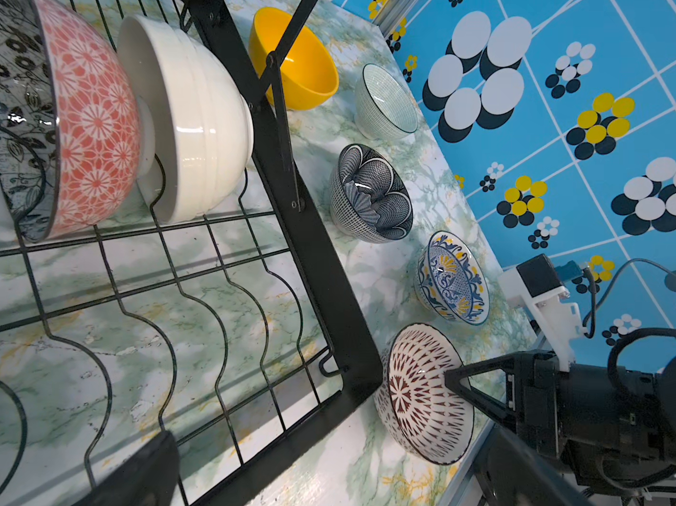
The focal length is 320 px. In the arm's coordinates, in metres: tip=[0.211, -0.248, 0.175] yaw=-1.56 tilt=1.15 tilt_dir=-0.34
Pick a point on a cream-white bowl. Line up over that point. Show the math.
Cream-white bowl: at (184, 83)
Where the gripper would land: (174, 464)
Gap right in the image ≈ -0.068 m (measured parallel to the ground, though from here the point appears right of the landing spot)
Gap up in the image ≈ 0.161 m
Image right, in the arm's axes = (cos(yaw), sin(yaw)) = (cos(-1.56), sin(-1.56)) = (0.011, -1.000)
Image up, in the arm's axes = (-sin(yaw), cos(yaw)) = (1.000, 0.011)
Move = gap right * image right + gap up * image up = -0.068 * (0.011, -1.000) + 0.161 * (1.000, 0.011) = (0.160, 0.070) m
New position = tip + move = (0.211, -0.248) + (0.160, 0.070) = (0.371, -0.178) m
Distance to move = sqrt(0.160^2 + 0.070^2) = 0.175 m
Lined up already (within 0.02 m)? 0.175 >= 0.02, so no
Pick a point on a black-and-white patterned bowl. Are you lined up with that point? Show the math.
Black-and-white patterned bowl: at (372, 202)
Where the gripper would land: (174, 464)
Gap right in the image ≈ 0.160 m
Gap up in the image ≈ 0.267 m
Image right, in the arm's axes = (cos(yaw), sin(yaw)) = (cos(-1.56), sin(-1.56)) = (0.011, -1.000)
Image up, in the arm's axes = (-sin(yaw), cos(yaw)) = (1.000, 0.011)
Move = gap right * image right + gap up * image up = 0.160 * (0.011, -1.000) + 0.267 * (1.000, 0.011) = (0.269, -0.157) m
New position = tip + move = (0.211, -0.248) + (0.269, -0.157) = (0.480, -0.405) m
Distance to move = sqrt(0.269^2 + (-0.157)^2) = 0.311 m
Lined up (within 0.02 m)? 0.311 >= 0.02, so no
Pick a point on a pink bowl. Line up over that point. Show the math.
Pink bowl: at (59, 99)
Where the gripper would land: (174, 464)
Gap right in the image ≈ -0.107 m
Gap up in the image ≈ 0.117 m
Image right, in the arm's axes = (cos(yaw), sin(yaw)) = (cos(-1.56), sin(-1.56)) = (0.011, -1.000)
Image up, in the arm's axes = (-sin(yaw), cos(yaw)) = (1.000, 0.011)
Move = gap right * image right + gap up * image up = -0.107 * (0.011, -1.000) + 0.117 * (1.000, 0.011) = (0.116, 0.108) m
New position = tip + move = (0.211, -0.248) + (0.116, 0.108) = (0.327, -0.140) m
Distance to move = sqrt(0.116^2 + 0.108^2) = 0.158 m
Lined up already (within 0.02 m)? 0.158 >= 0.02, so no
